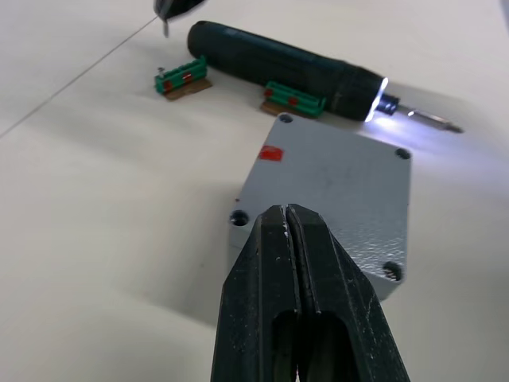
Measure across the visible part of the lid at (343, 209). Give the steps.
Real span ≈ 7.0 cm
Edges: (243, 184), (407, 225)
Span in the image = √((407 − 243)² + (225 − 184)²) = 169 px
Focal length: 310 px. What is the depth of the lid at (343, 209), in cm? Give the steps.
Depth = focal length × real span ÷ span in the image = 310 × 7.0 ÷ 169 = 12.8 cm
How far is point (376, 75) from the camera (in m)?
0.24
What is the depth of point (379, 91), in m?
0.24
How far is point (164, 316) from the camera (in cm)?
15.3
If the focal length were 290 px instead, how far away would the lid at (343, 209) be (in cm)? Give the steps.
Depth = focal length × real span ÷ span in the image = 290 × 7.0 ÷ 169 = 12.0 cm
